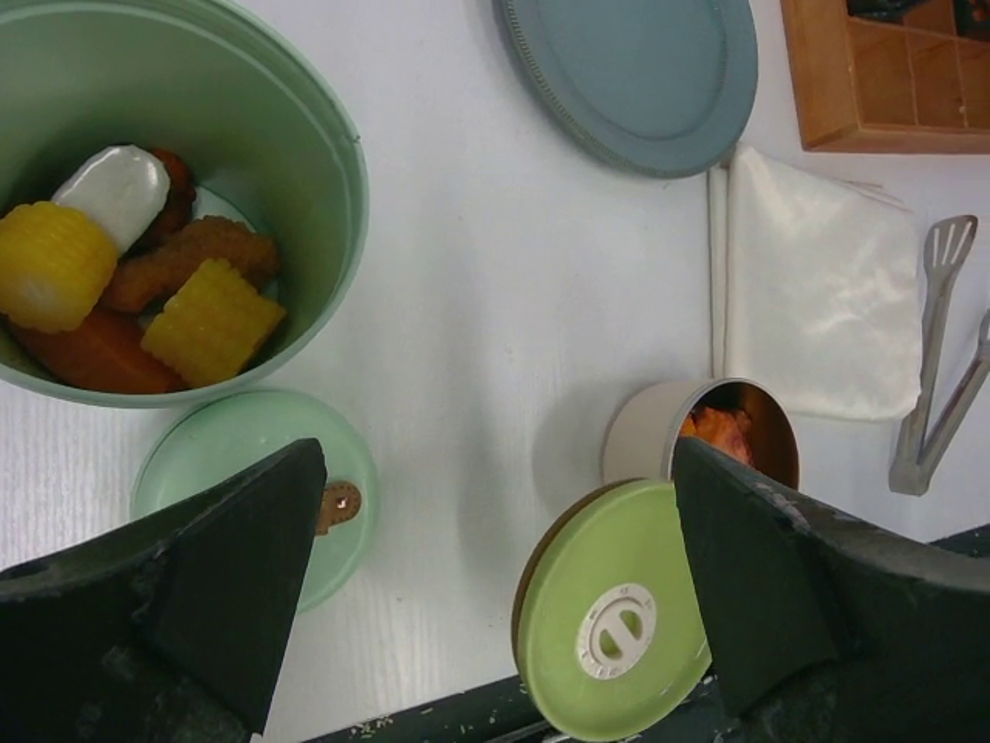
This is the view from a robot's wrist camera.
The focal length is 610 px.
With respect to the TCP, which is closer, the lime-green lid at column 610, row 641 or the small bowl at column 641, row 440?
(A) the small bowl
(B) the lime-green lid
B

Tell me the sideways distance I'd have to cover to line up with the grey-blue plate at column 647, row 81.
(A) right 104 millimetres
(B) left 104 millimetres
A

Moving forward 810 millimetres along where it's aimed, does the hand stay short of the grey-blue plate at column 647, row 81?
(A) Yes
(B) No
B

